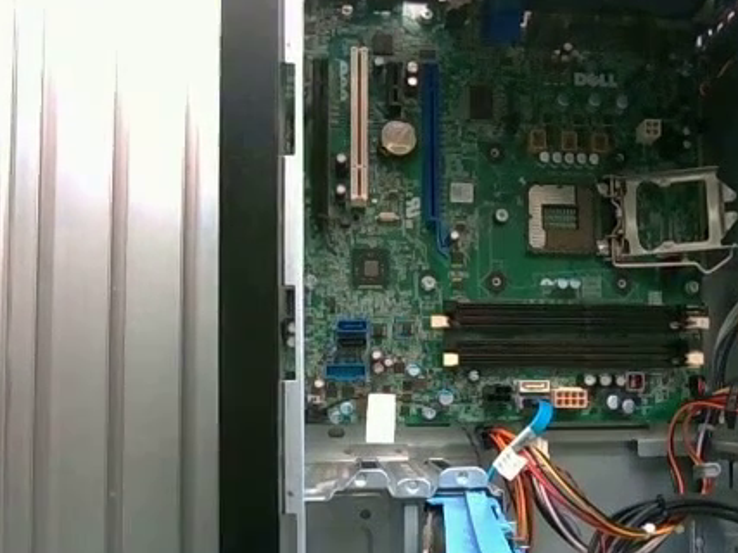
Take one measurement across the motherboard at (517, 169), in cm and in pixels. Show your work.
Actual span: about 22.7 cm
Edge pixels: (516, 418), (519, 22)
Span in pixels = sqrt((519 - 516)^2 + (418 - 22)^2) = 396 px
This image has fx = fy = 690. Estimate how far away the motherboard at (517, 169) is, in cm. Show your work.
Depth = focal length * actual span / span in pixels = 690 * 22.7 / 396 = 39.6 cm
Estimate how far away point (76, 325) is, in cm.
38.1
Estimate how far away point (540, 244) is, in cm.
39.4
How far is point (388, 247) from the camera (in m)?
0.384
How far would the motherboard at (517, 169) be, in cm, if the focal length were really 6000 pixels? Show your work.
Depth = focal length * actual span / span in pixels = 6000 * 22.7 / 396 = 343.9 cm
